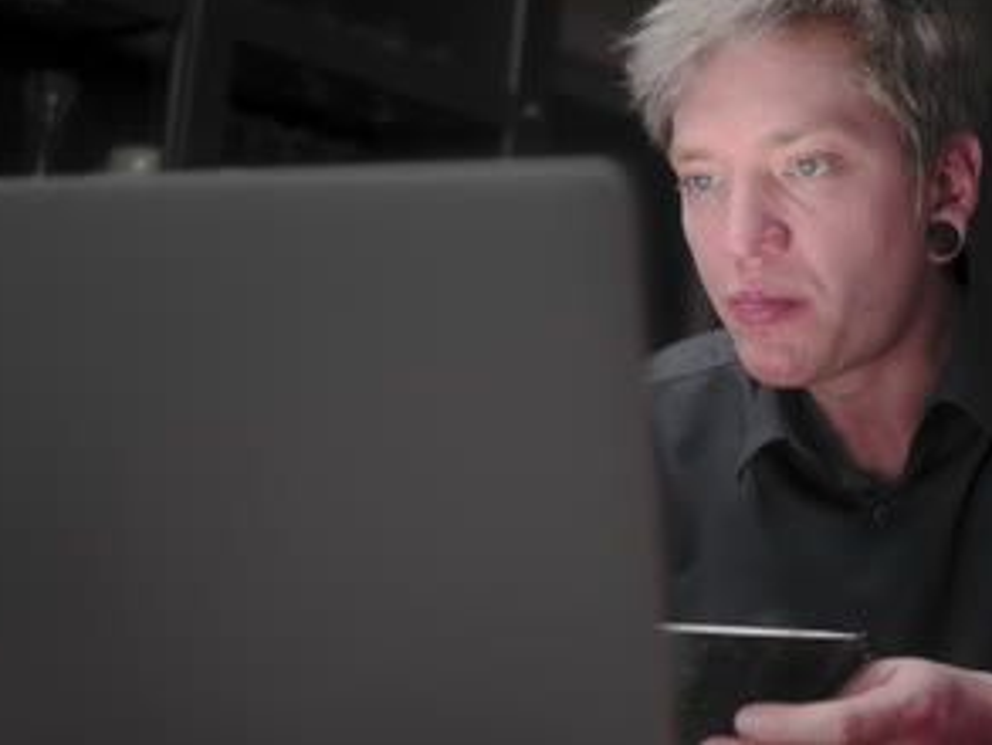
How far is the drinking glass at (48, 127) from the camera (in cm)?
259.8
